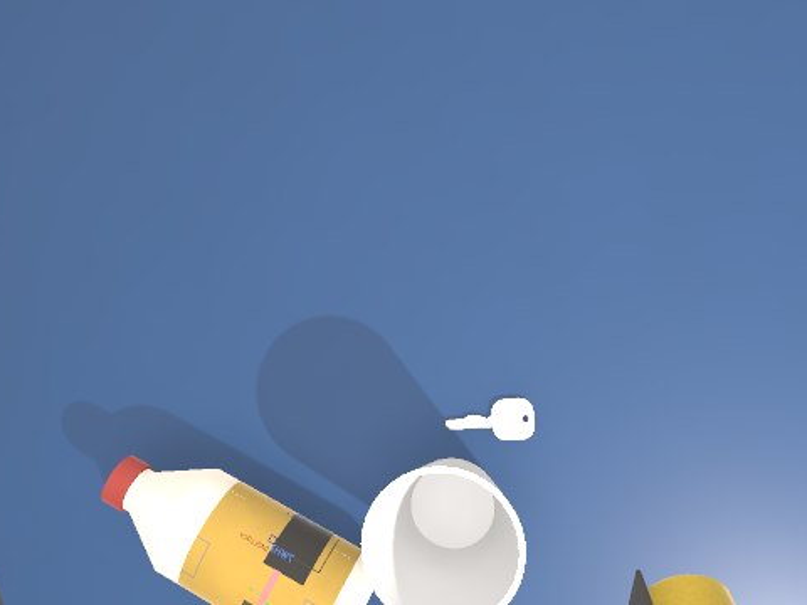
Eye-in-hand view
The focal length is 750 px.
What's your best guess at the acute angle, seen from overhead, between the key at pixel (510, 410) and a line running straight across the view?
5 degrees
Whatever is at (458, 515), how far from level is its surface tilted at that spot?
0 degrees
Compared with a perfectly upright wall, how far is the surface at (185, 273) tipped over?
90 degrees
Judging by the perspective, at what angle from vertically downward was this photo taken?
7 degrees
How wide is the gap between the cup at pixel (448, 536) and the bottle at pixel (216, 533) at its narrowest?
1.3 cm
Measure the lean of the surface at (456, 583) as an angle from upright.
8 degrees
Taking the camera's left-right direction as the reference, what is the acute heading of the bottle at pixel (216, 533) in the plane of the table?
27 degrees
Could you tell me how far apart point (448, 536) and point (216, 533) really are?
13.4 cm
